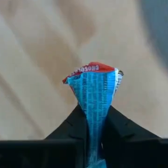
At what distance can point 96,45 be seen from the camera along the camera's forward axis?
17.2 cm

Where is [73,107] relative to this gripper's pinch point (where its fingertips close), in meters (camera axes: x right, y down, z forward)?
(-0.021, 0.008, 0.063)

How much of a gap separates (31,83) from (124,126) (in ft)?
0.462

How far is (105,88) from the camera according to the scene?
0.258 ft

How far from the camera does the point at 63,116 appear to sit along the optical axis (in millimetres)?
174

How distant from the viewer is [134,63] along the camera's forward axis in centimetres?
16.6

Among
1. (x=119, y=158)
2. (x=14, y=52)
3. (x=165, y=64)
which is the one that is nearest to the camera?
(x=119, y=158)

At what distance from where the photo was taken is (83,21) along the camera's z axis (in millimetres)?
176

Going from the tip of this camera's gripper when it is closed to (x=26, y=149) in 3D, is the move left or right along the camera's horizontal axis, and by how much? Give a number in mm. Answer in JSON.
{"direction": "left", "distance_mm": 22}

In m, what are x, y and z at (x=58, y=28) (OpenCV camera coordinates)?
(-0.031, -0.066, 0.180)

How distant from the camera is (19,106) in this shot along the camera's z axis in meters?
0.182

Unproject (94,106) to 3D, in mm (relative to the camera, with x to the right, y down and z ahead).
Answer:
(5, 12, 79)

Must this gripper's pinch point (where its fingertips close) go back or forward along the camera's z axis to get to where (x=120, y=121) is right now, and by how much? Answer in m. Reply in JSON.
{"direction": "back", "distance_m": 0.036}

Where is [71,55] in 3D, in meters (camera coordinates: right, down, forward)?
(-0.014, -0.033, 0.176)

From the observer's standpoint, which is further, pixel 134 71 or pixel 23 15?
pixel 23 15

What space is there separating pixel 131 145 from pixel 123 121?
0.022 m

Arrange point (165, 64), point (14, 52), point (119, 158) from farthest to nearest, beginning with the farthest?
point (14, 52)
point (165, 64)
point (119, 158)

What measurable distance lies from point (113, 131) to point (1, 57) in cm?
17.6

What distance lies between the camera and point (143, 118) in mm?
163

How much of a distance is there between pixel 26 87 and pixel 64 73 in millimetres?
51

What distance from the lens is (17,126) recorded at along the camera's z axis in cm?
18.2

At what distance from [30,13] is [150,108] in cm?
17.9

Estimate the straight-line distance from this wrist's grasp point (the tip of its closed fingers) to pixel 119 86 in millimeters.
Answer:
67

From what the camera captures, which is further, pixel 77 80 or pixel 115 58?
pixel 115 58

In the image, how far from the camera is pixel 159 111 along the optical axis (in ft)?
0.527

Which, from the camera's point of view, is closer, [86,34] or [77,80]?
[77,80]

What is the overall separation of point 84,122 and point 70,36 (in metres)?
0.129
